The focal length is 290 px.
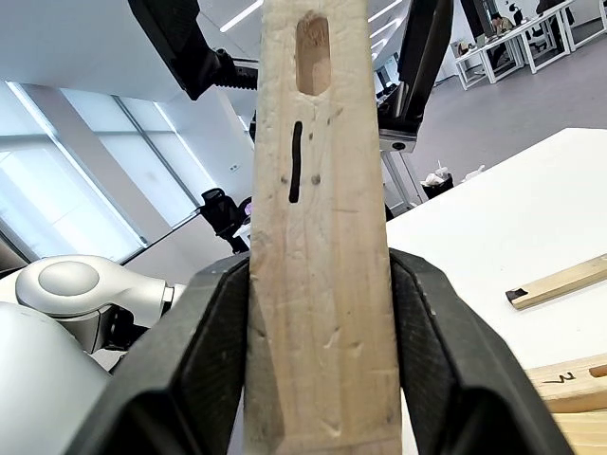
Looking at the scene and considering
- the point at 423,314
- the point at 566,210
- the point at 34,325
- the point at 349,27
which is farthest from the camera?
the point at 566,210

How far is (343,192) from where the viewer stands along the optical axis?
0.078 meters

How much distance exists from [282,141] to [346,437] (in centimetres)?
7.7

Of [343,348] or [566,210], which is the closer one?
[343,348]

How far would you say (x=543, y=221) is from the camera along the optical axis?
45.5 cm

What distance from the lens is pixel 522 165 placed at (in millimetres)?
650

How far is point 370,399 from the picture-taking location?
0.220ft

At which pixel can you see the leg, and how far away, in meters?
(318,246), 0.075 meters

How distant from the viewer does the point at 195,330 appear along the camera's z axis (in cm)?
5.5

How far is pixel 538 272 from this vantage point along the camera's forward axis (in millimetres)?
379

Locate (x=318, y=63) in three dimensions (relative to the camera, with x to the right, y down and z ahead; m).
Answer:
(0.002, -0.057, 0.091)

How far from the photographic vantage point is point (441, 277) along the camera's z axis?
66mm

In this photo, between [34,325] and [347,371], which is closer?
[347,371]

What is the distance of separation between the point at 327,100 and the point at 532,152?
2.620 feet

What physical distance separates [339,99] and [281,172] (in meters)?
0.028

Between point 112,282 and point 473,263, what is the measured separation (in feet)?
1.597

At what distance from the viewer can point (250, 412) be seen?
0.226 feet

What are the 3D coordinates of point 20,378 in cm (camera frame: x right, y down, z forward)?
(-16.3, 7.6, 15.8)
